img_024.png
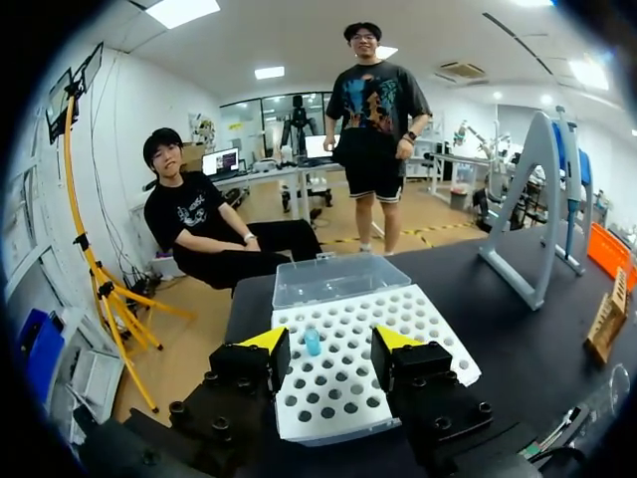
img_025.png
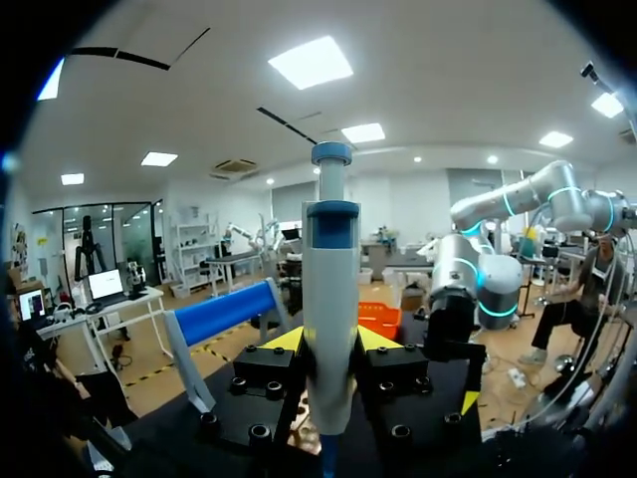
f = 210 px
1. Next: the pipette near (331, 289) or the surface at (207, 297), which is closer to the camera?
The pipette near (331, 289).
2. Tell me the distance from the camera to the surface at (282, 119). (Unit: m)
~2.4 meters.
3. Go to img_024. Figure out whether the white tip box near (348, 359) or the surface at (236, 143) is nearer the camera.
The white tip box near (348, 359).
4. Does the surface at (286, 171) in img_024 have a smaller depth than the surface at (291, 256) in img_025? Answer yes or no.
Yes.
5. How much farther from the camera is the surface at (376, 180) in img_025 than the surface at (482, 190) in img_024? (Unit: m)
3.8 meters.
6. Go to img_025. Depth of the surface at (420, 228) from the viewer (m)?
~5.0 meters.
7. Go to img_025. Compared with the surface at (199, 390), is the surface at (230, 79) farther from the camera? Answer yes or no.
Yes.
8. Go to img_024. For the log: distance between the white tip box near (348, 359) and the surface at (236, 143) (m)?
~5.8 meters.
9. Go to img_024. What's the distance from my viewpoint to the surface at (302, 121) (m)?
~2.5 meters.
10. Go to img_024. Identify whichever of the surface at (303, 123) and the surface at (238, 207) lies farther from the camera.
The surface at (238, 207).
